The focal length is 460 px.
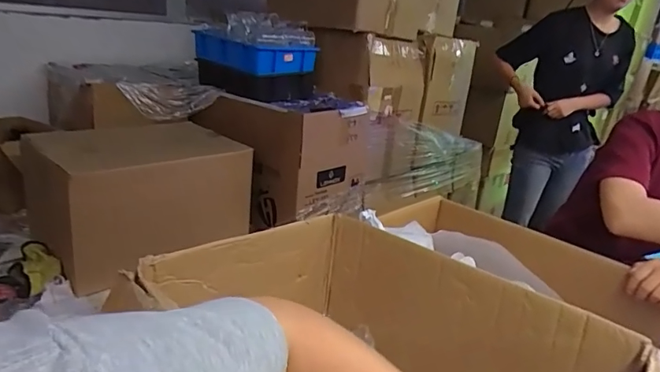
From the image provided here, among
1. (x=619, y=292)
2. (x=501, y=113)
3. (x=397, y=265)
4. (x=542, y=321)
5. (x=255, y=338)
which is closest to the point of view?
(x=255, y=338)

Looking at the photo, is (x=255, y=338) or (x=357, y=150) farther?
(x=357, y=150)

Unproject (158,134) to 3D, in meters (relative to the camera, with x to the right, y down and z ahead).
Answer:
(-0.542, -0.163, 1.452)

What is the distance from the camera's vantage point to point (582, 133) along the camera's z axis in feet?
6.054

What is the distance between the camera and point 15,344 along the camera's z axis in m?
0.205

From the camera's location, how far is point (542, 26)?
5.843ft

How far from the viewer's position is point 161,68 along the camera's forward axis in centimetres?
197.7

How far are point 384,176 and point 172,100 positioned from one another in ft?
2.813

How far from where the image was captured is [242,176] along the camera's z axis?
1249mm

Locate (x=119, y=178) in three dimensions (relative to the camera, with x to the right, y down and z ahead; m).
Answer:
(-0.510, -0.018, 1.112)

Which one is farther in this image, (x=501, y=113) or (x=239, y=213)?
(x=501, y=113)

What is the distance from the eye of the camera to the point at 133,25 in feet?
6.561

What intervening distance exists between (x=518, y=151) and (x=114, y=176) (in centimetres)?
158.9

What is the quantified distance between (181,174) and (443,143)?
4.058 feet

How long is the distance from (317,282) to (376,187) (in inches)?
40.76

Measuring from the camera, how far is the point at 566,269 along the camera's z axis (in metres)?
1.045

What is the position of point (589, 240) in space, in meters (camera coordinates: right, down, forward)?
(0.699, 0.147, 1.234)

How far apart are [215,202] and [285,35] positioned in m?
0.605

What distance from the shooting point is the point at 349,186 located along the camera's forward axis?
1.545 metres

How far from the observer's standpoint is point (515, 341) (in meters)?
0.617

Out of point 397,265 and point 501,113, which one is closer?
point 397,265

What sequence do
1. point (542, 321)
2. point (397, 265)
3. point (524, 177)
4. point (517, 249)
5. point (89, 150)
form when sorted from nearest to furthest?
point (542, 321) < point (397, 265) < point (517, 249) < point (89, 150) < point (524, 177)

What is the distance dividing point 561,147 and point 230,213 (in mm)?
1408
